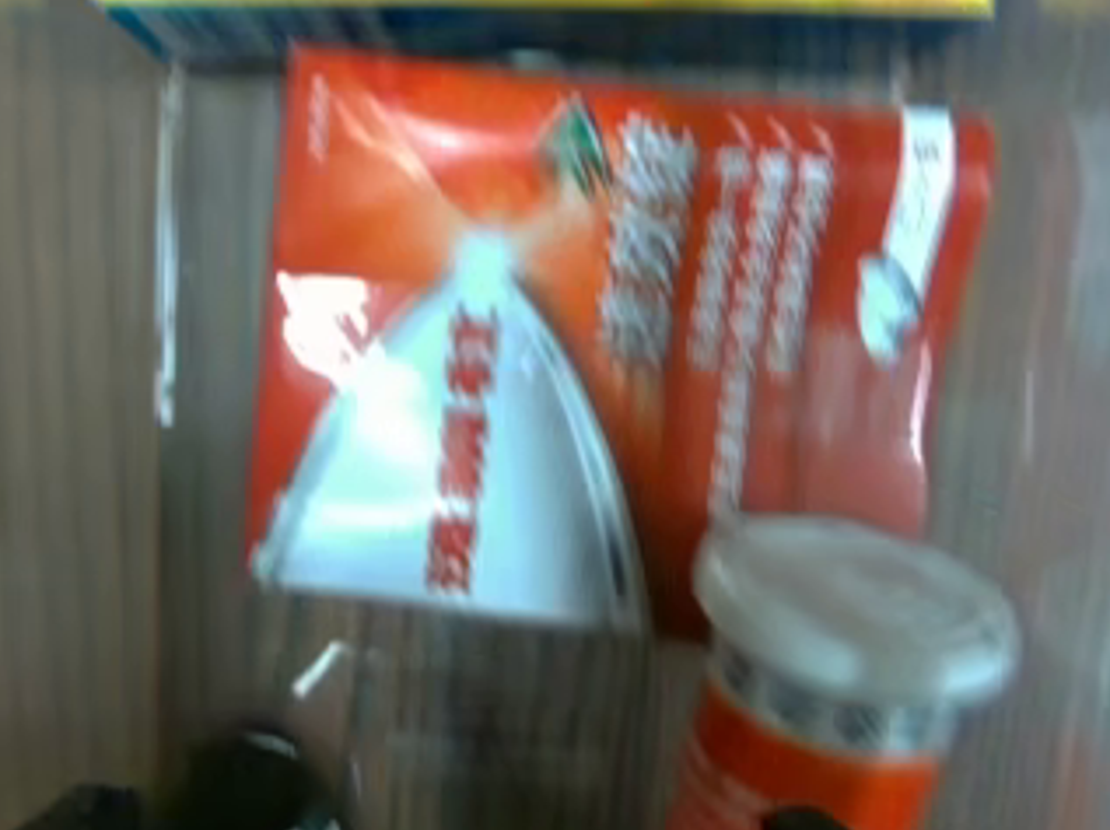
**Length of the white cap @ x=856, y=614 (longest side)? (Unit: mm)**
34 mm

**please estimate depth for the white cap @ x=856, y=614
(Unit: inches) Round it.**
5 in

